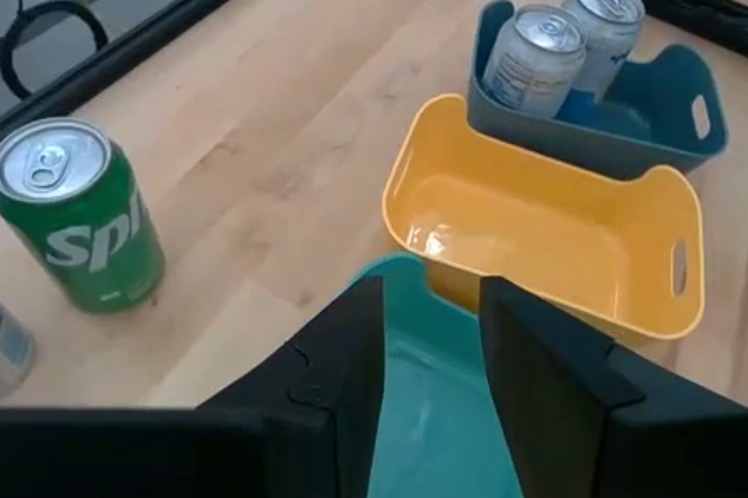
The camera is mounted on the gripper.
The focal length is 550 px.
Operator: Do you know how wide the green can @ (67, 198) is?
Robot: Around 65 millimeters, I'd say.
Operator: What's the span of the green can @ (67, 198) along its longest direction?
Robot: About 129 millimeters, I think.
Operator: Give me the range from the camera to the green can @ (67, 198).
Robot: 261 millimeters.
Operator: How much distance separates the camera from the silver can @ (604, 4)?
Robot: Somewhere near 428 millimeters.
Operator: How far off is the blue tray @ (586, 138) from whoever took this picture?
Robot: The blue tray @ (586, 138) sits about 413 millimeters away.
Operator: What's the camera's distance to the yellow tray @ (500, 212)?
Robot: Depth: 449 millimeters.
